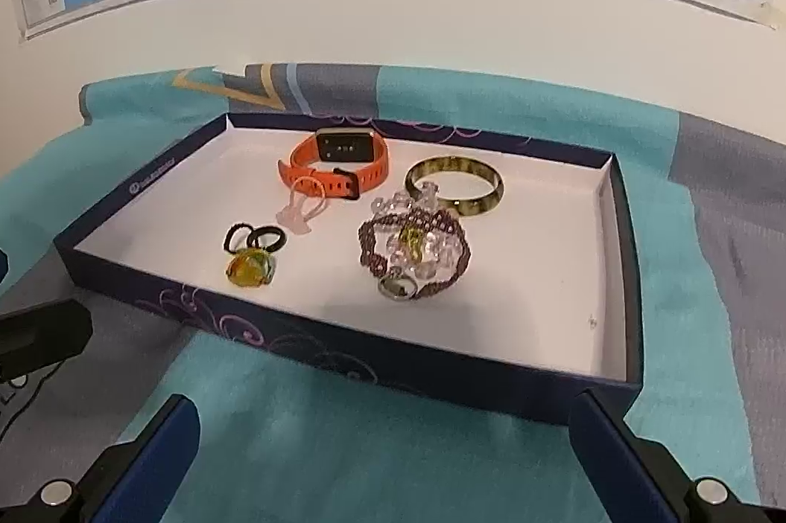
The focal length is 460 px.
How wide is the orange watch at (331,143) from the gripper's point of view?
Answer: 7.3 centimeters
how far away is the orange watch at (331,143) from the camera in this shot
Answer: 31.1 centimeters
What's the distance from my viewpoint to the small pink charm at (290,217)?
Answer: 25.8 centimeters
